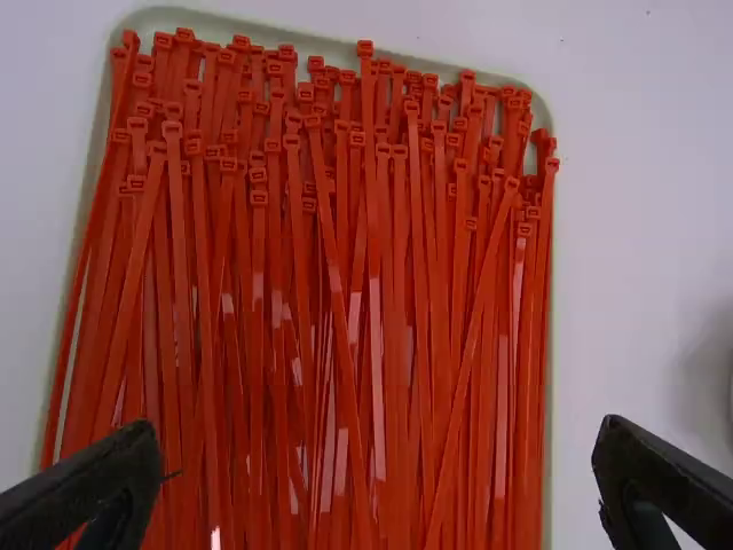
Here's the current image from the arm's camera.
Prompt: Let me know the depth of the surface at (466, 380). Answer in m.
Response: About 0.249 meters.

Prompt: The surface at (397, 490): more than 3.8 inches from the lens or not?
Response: Yes.

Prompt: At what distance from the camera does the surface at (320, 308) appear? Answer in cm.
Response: About 23.2 centimeters.

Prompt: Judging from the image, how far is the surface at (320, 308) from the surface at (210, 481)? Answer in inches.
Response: About 3.9 inches.

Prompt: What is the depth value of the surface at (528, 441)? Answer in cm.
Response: About 25.7 centimeters.

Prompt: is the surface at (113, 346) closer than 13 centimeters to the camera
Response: No.

